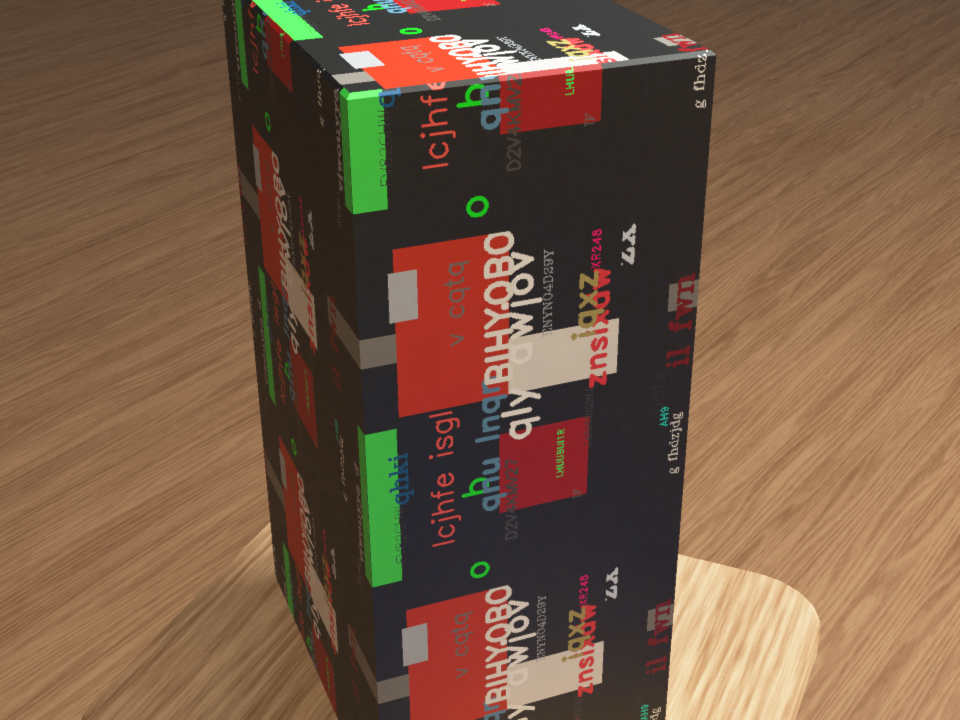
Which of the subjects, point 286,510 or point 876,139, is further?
point 876,139

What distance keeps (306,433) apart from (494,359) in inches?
2.42

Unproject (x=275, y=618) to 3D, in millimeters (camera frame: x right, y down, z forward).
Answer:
(-52, 65, 349)

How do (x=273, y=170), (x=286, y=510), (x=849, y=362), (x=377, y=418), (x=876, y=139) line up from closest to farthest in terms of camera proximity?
(x=377, y=418) → (x=273, y=170) → (x=286, y=510) → (x=849, y=362) → (x=876, y=139)

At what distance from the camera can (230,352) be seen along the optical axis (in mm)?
960

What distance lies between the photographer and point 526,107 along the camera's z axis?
226mm

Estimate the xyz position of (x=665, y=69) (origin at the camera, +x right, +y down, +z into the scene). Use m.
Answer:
(0.031, -0.049, 0.233)

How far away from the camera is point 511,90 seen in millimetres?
224

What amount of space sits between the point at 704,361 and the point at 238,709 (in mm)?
664

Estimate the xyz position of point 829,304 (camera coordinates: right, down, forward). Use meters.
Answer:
(0.259, -0.041, 1.022)

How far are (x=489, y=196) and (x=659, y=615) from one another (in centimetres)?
10.7

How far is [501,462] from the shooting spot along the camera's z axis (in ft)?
0.842

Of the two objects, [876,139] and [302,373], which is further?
[876,139]

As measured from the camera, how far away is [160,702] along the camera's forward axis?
32.2 centimetres

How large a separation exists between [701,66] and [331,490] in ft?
0.361

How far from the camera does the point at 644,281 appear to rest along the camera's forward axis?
251 mm

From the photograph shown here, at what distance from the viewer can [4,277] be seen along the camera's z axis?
3.518 ft

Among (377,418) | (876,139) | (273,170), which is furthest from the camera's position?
(876,139)

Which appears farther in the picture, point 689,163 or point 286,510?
point 286,510

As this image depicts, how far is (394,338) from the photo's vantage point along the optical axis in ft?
0.775

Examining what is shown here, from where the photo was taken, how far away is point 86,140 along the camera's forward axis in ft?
4.451

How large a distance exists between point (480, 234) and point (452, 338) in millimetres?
19

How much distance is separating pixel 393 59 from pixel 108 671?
509mm
